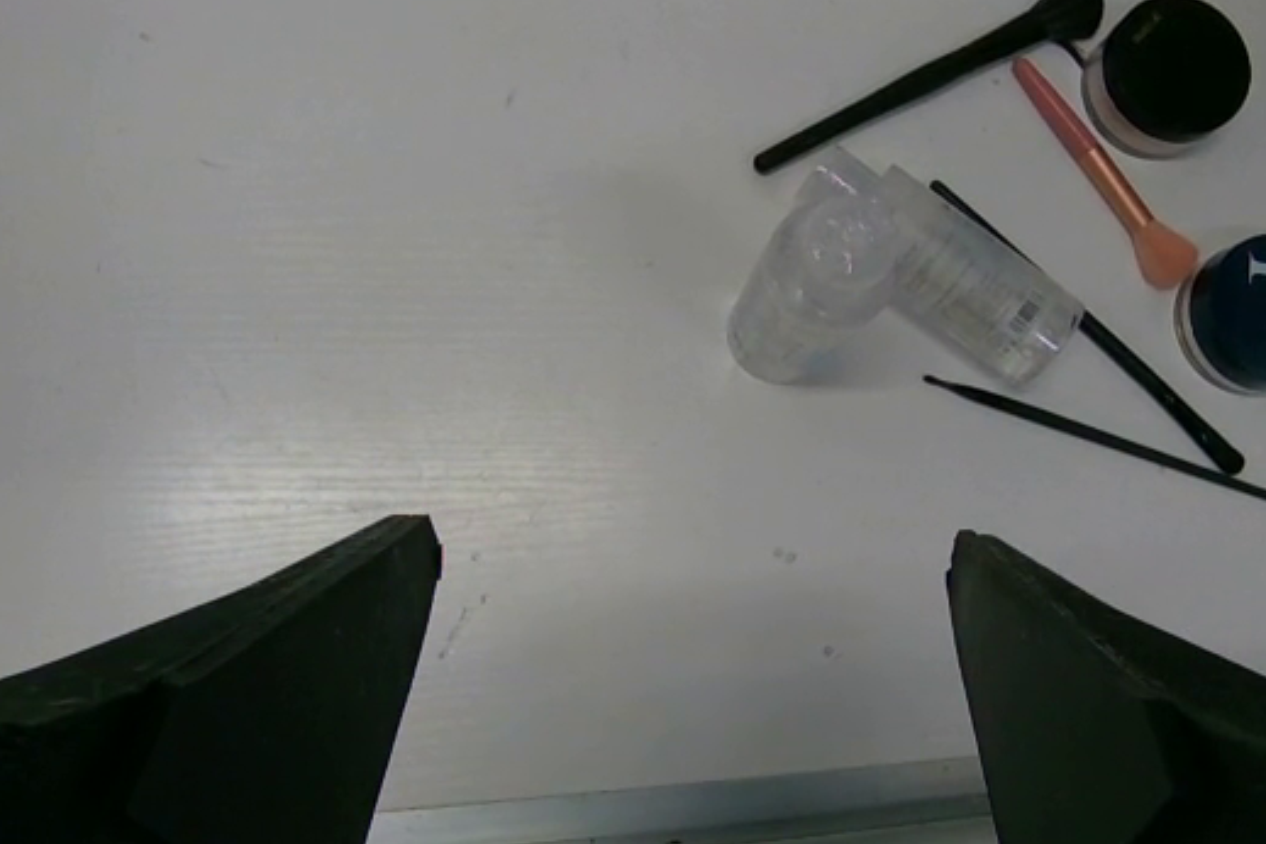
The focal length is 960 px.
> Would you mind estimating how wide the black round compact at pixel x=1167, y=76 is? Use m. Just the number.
0.067
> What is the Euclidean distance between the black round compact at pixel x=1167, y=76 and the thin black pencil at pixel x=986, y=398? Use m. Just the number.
0.153
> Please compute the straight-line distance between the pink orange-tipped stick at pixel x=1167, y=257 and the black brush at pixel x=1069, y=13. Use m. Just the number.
0.114
